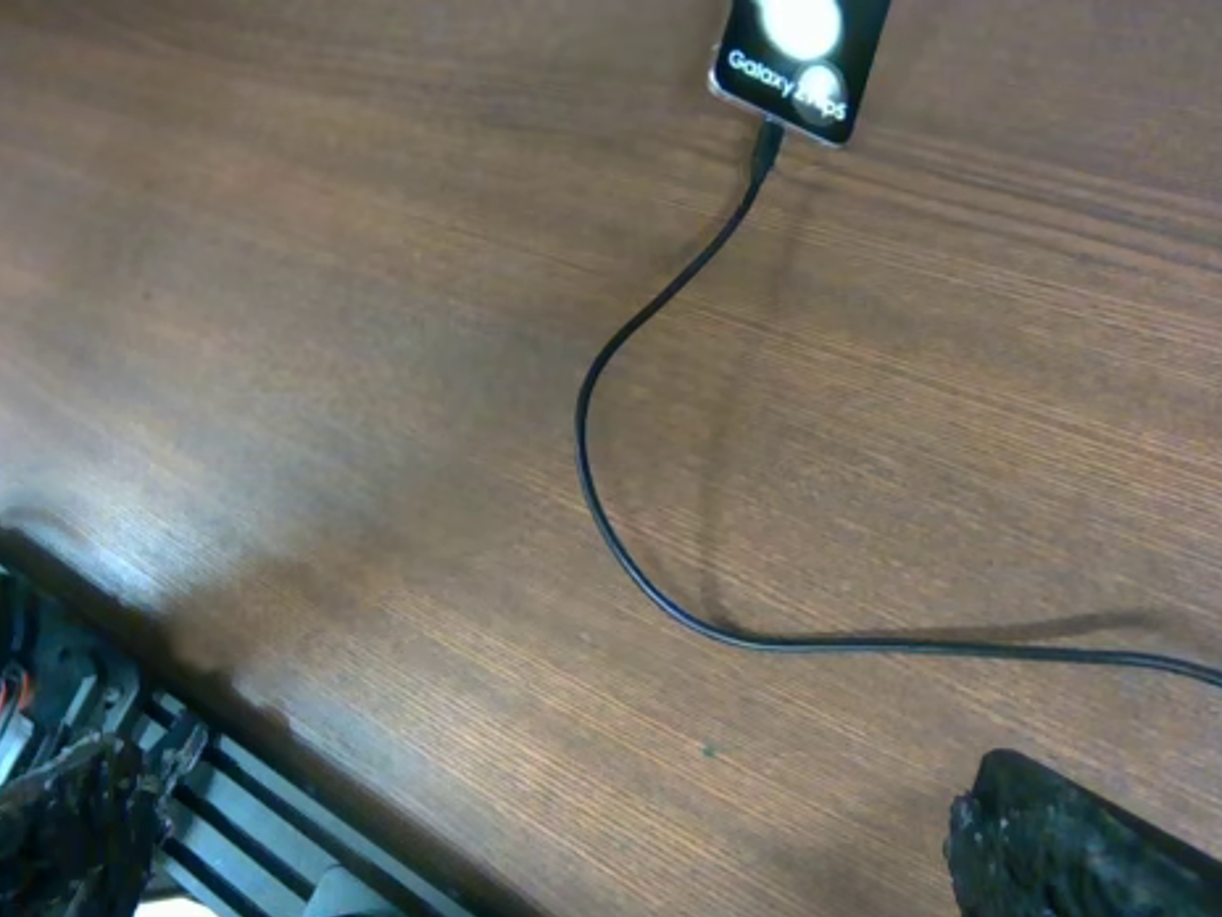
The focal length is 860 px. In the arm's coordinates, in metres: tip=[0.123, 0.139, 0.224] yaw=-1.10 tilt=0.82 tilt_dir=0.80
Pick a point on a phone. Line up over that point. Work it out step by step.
Phone: at (796, 51)
Spot straight below the gripper: (784, 777)
Error right in the image ≈ 0.032 m
Error up in the image ≈ 0.287 m
Image right, in the arm's axes = (cos(yaw), sin(yaw)) = (cos(-1.10), sin(-1.10)) = (0.454, -0.891)
Image up, in the arm's axes = (-sin(yaw), cos(yaw)) = (0.891, 0.454)
Move = error right × image right + error up × image up = 0.032 × (0.454, -0.891) + 0.287 × (0.891, 0.454) = (0.270, 0.102) m
Goal = tip + move = (0.123, 0.139) + (0.270, 0.102) = (0.393, 0.241) m
Length of the move = √(0.270² + 0.102²) = 0.289 m
Already lined up (within 0.02 m)? 0.289 ≥ 0.02, so no
